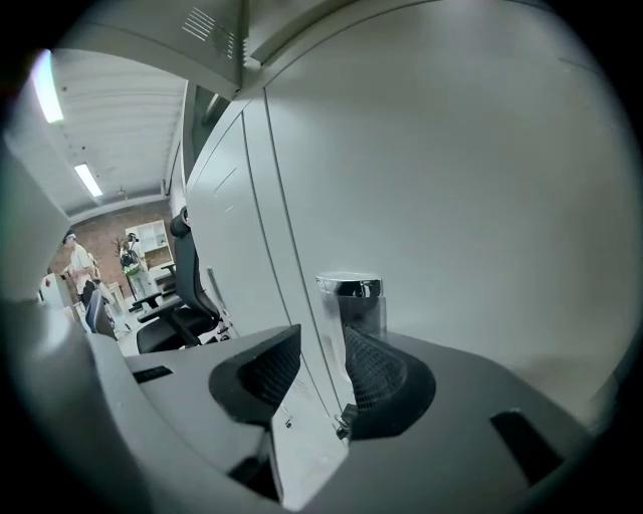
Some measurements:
[request] Which has the larger distance to the camera, the black office chair at <191, 291> or the spot at pixel <389, 247>? Tell me briefly.
[reply] Probably the black office chair at <191, 291>.
[request] how far apart the spot at pixel <359, 131> and the spot at pixel <330, 359>
Tell me briefly.
[reply] Looks like 0.165 meters.
[request] Between the locker door at <452, 201> and the chrome latch at <351, 301>, which is at greater depth? Answer in a sentence.
[reply] I'd go with the chrome latch.
[request] Could you estimate how far the spot at pixel <330, 314> is from the camera? Answer in a sentence.
[reply] The spot at pixel <330, 314> sits about 0.103 meters away.
[request] Measured from the camera, is the spot at pixel <359, 131> farther than the spot at pixel <317, 190>?
[reply] no
[request] closest to cam between the spot at pixel <335, 219> and the spot at pixel <330, 359>? Answer in a sentence.
[reply] The closer one is the spot at pixel <335, 219>.
[request] From this vantage point, how far off is the spot at pixel <276, 179>? Answer in a sentence.
[reply] That's 0.093 meters.
